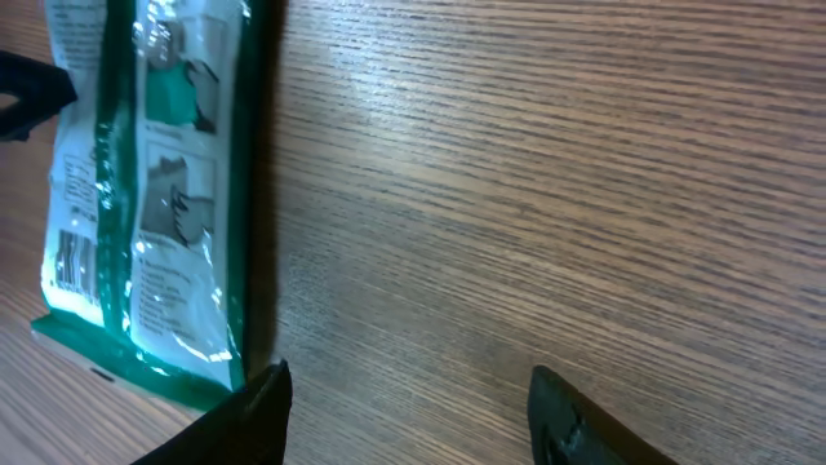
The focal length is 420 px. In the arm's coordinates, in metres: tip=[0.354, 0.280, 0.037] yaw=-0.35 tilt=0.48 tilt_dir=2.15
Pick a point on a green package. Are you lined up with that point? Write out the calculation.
Green package: pixel (145, 270)
Going straight down, the gripper lands at: (465, 317)
Offset right in the image ≈ -0.137 m
Offset up in the image ≈ 0.007 m
Image right, in the arm's axes = (cos(yaw), sin(yaw)) = (cos(-0.35), sin(-0.35)) = (0.939, -0.343)
Image up, in the arm's axes = (-sin(yaw), cos(yaw)) = (0.343, 0.939)
Move = offset right · image right + offset up · image up = -0.137 · (0.939, -0.343) + 0.007 · (0.343, 0.939) = (-0.126, 0.054) m
New position = tip + move = (0.354, 0.280) + (-0.126, 0.054) = (0.228, 0.334) m
Distance to move = √((-0.126)² + 0.054²) = 0.137 m
Lined up (within 0.02 m)? 0.137 ≥ 0.02, so no
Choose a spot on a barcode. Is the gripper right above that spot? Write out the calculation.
Barcode: pixel (75, 278)
Going straight down, the gripper lands at: (465, 317)
Offset right in the image ≈ -0.188 m
Offset up in the image ≈ -0.003 m
Image right, in the arm's axes = (cos(yaw), sin(yaw)) = (cos(-0.35), sin(-0.35)) = (0.939, -0.343)
Image up, in the arm's axes = (-sin(yaw), cos(yaw)) = (0.343, 0.939)
Move = offset right · image right + offset up · image up = -0.188 · (0.939, -0.343) + (-0.003) · (0.343, 0.939) = (-0.178, 0.062) m
New position = tip + move = (0.354, 0.280) + (-0.178, 0.062) = (0.176, 0.342) m
Distance to move = √((-0.178)² + 0.062²) = 0.188 m
Lined up (within 0.02 m)? 0.188 ≥ 0.02, so no
